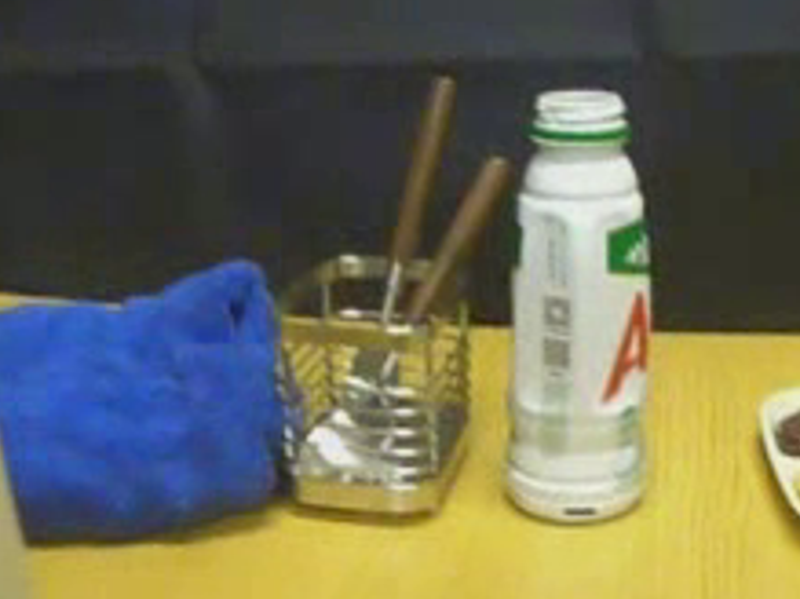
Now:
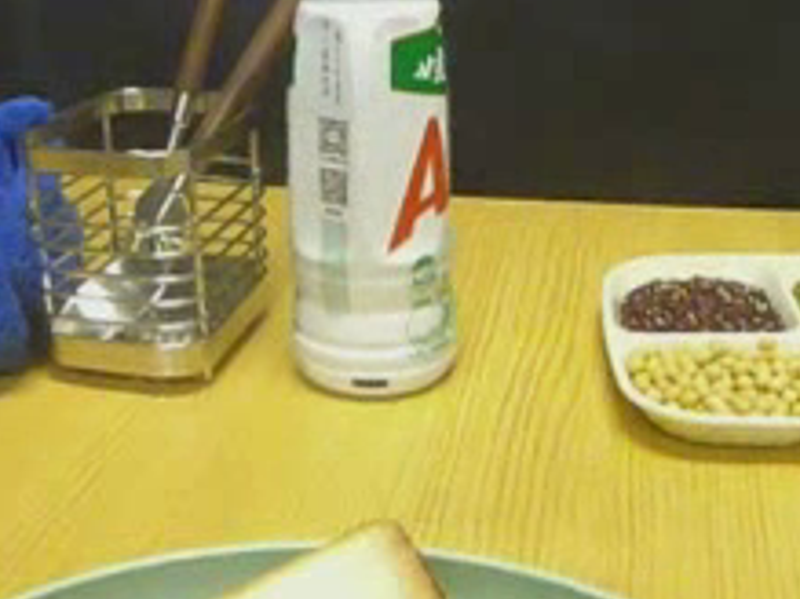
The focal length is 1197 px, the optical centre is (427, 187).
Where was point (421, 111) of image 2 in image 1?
[630, 288]
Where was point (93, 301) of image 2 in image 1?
[327, 447]
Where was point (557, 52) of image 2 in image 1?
[701, 200]
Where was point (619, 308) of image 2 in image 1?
[777, 436]
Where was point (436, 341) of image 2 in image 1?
[633, 473]
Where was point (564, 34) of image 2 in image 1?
[706, 183]
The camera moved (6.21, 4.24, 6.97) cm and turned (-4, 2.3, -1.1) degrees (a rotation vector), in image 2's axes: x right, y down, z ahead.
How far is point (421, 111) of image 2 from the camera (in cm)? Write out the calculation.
In image 1: (630, 288)
Lens distortion: too large to triangulate
Depth by eye ≈ 40.1 cm
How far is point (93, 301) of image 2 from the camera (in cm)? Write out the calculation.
In image 1: (327, 447)
Lens distortion: too large to triangulate
Depth by eye ≈ 43.1 cm
